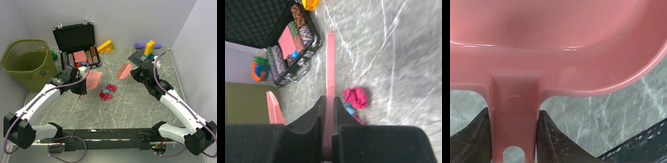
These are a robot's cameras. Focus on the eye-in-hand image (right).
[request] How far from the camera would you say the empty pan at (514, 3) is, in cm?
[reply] 12.7 centimeters
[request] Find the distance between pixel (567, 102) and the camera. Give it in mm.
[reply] 313 millimeters
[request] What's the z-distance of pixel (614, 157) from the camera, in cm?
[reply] 36.8 centimeters
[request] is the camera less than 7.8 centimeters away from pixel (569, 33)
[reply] no
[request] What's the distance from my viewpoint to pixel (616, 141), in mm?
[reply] 362 millimeters
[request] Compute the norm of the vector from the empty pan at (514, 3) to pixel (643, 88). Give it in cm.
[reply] 26.7 centimeters
